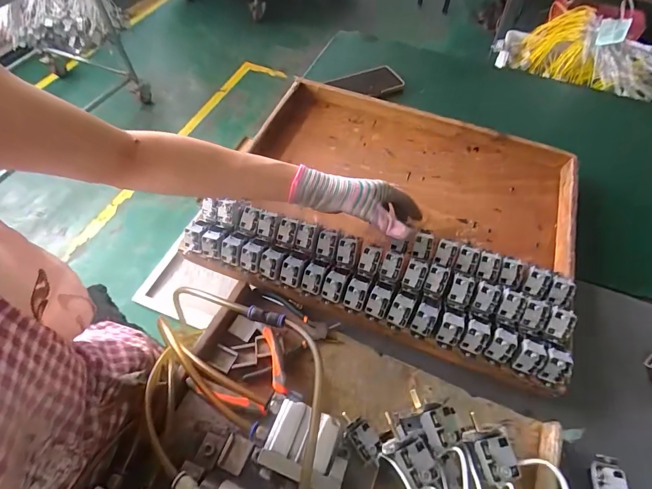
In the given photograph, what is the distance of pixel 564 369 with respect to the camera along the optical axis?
39.3cm

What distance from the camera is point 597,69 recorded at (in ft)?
5.215

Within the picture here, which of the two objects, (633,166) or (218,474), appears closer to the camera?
(218,474)

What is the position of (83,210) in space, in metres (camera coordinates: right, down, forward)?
(-0.991, -0.141, 1.515)

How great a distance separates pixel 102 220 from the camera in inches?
60.17

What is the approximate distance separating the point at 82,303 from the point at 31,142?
14.1cm

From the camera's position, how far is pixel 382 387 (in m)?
0.427

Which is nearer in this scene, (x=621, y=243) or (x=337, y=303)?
(x=337, y=303)

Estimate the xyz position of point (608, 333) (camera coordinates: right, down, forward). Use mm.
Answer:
(411, 130, 538)

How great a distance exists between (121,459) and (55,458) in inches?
3.52

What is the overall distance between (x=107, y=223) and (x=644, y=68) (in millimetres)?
2299

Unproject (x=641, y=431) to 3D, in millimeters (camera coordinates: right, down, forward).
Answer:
(372, 221, 437)

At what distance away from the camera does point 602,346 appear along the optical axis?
54.4cm

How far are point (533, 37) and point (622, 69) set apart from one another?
52.6 centimetres

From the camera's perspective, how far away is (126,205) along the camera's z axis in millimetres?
1567

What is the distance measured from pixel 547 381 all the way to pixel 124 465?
0.438m

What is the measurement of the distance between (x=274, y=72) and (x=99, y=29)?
886 mm

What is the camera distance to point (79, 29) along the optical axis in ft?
5.464

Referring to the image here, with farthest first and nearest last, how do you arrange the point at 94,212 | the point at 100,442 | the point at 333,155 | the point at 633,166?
the point at 94,212 > the point at 633,166 > the point at 333,155 > the point at 100,442

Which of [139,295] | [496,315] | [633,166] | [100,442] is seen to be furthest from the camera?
[139,295]

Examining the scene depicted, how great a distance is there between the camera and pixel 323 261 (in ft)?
1.543

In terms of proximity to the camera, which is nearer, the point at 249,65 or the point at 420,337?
the point at 420,337

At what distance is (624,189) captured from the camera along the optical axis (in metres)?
0.811
